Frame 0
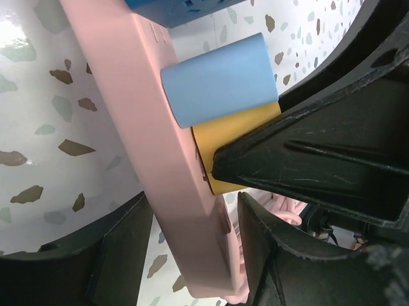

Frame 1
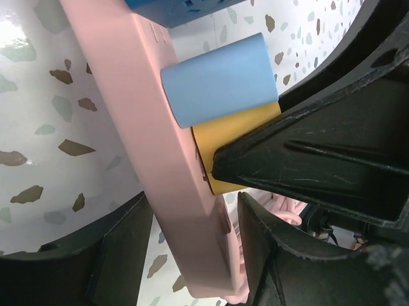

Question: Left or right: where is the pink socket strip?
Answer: left

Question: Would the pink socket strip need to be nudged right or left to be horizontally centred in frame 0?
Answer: right

